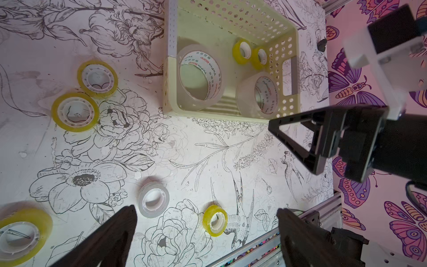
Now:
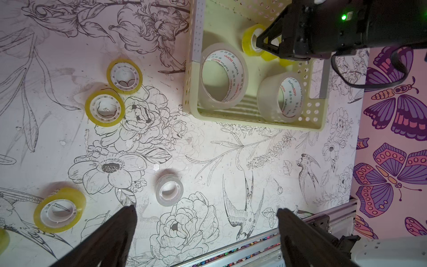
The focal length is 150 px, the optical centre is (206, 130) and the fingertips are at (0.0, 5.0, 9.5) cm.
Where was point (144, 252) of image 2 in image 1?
out of view
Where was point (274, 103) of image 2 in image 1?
[252, 101]
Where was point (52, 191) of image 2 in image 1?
[7, 213]
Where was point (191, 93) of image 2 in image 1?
[169, 88]
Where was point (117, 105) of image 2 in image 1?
[90, 109]
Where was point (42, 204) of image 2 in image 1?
out of view
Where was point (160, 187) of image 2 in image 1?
[143, 196]
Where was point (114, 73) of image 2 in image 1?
[86, 75]
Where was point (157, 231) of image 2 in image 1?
[143, 251]
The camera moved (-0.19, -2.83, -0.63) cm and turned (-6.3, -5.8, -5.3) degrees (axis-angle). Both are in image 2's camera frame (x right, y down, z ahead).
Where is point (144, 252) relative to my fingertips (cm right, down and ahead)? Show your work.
In image 1: out of view, so can't triangulate
Depth ≈ 26.2 cm
Right of the camera ≈ -10.8 cm
Down from the camera ≈ 19.9 cm
From the fingertips = (right, down, depth) - fingertips = (-10.8, 19.9, 26.2) - (0.0, 5.0, 9.5) = (-10.8, 14.9, 16.7) cm
Between the fingers? no
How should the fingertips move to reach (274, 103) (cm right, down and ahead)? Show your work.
In image 1: (252, 101)
Lens distortion: small
Without the rotation = (252, 101) rotated by (6.3, 5.8, 5.3) degrees = (274, 87)
Shift in y = 87 - 103 = -16 px
Pixels from centre = 87 - 130 = -43 px
Depth = (focal length × move down - pixels from centre × move ahead) / shift = (150 × (-2.83) - (-43) × (-0.63)) / (-16) = (-424.5 - 27.09) / (-16) = -451.59 / (-16) = 28.2 cm
Right of the camera ≈ 12.9 cm
Down from the camera ≈ -4.9 cm
From the fingertips = (right, down, depth) - fingertips = (12.9, -4.9, 28.2) - (0.0, 5.0, 9.5) = (12.9, -9.9, 18.7) cm
Between the fingers? no
